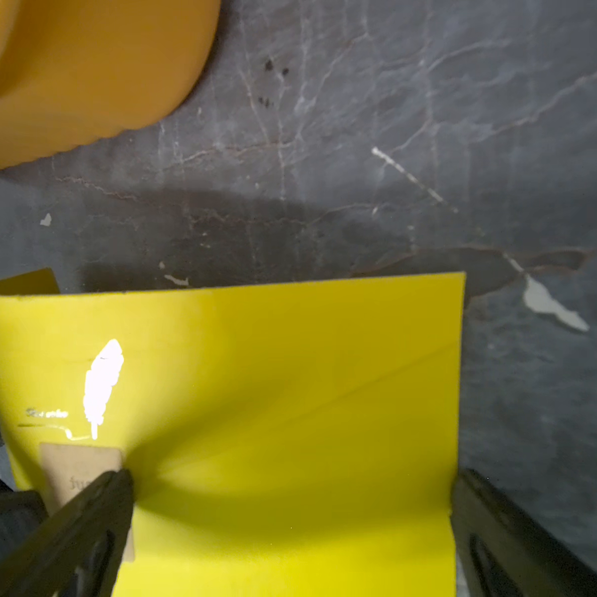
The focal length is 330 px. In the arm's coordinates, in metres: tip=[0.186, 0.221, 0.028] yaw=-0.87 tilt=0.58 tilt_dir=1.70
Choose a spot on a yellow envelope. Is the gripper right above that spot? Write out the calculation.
Yellow envelope: pixel (275, 407)
Where the gripper would land: (292, 487)
Offset right in the image ≈ -0.005 m
Offset up in the image ≈ 0.022 m
Image right, in the arm's axes = (cos(yaw), sin(yaw)) = (cos(-0.87), sin(-0.87)) = (0.645, -0.764)
Image up, in the arm's axes = (-sin(yaw), cos(yaw)) = (0.764, 0.645)
Move = offset right × image right + offset up × image up = -0.005 × (0.645, -0.764) + 0.022 × (0.764, 0.645) = (0.014, 0.018) m
Goal = tip + move = (0.186, 0.221) + (0.014, 0.018) = (0.200, 0.239) m
Length of the move = √(0.014² + 0.018²) = 0.023 m
Lined up (within 0.02 m)? 0.023 ≥ 0.02, so no
